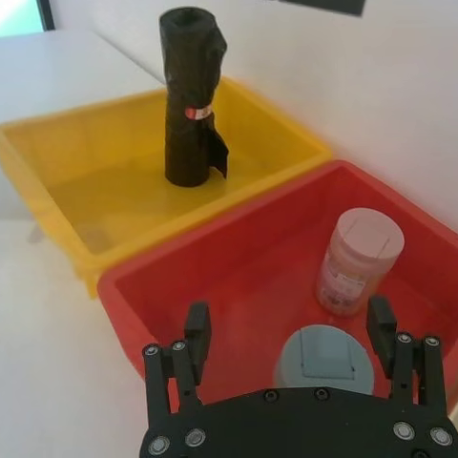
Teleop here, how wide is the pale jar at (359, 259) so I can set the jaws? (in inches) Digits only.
1.8
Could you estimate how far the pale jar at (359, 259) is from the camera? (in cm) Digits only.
26.0
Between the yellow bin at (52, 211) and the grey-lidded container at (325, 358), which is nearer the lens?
grey-lidded container
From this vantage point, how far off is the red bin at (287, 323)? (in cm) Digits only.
30.0
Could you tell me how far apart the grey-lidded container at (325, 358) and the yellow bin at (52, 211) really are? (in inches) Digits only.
7.8
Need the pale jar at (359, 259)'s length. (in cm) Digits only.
8.9
